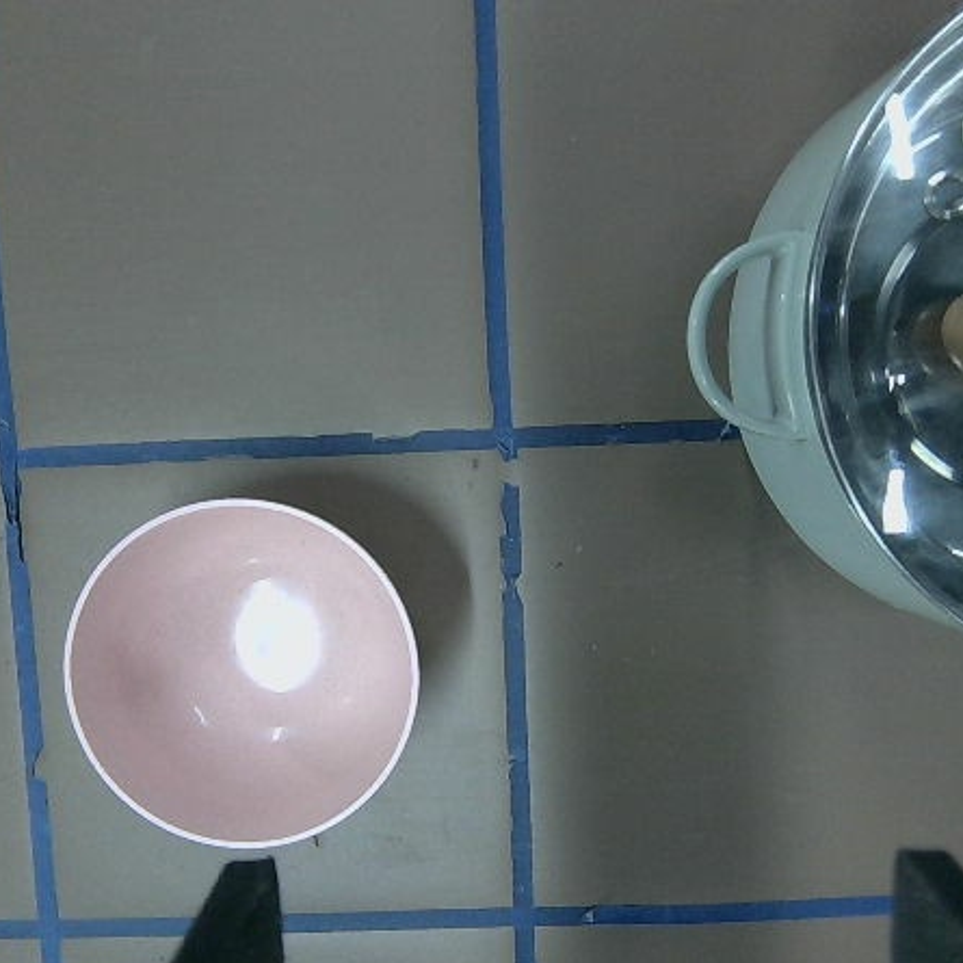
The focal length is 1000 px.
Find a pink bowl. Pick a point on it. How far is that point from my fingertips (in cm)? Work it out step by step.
Where the fingertips would meet: pixel (579, 883), depth ~ 16.0 cm
Pink bowl: pixel (243, 658), depth ~ 47.8 cm
Ahead = object depth - fingertip depth = 47.8 - 16.0 = 31.8 cm
Right of the fingertips ~ -13.5 cm
Down from the fingertips ~ 0.7 cm
Distance = sqrt(ahead**2 + right**2 + down**2) = sqrt(31.8**2 + (-13.5)**2 + 0.7**2) = 34.6 cm
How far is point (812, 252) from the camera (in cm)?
33.7
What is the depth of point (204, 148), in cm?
46.2
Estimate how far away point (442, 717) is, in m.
0.487
